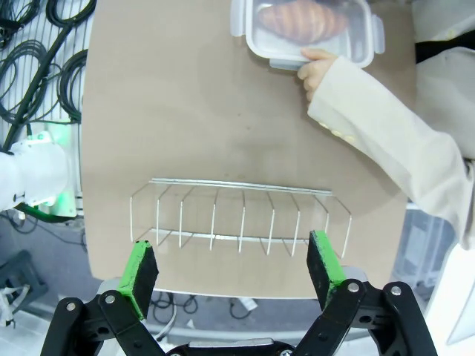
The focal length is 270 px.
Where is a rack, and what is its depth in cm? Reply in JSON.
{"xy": [185, 211], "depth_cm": 43.5}
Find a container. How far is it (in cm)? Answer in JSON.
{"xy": [352, 33], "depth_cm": 36.8}
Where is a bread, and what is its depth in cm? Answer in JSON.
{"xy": [304, 21], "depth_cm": 35.0}
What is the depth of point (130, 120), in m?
0.418
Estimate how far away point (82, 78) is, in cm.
53.2
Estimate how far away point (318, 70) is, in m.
0.328
